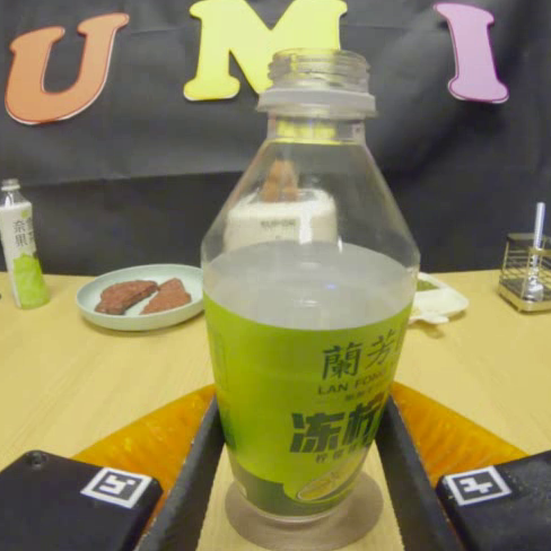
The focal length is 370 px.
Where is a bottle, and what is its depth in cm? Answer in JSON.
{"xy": [311, 255], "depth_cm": 8.1}
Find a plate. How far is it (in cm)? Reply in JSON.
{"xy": [160, 272], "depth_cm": 53.8}
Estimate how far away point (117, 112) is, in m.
0.606
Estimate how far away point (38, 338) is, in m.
0.336
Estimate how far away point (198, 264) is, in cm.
67.2
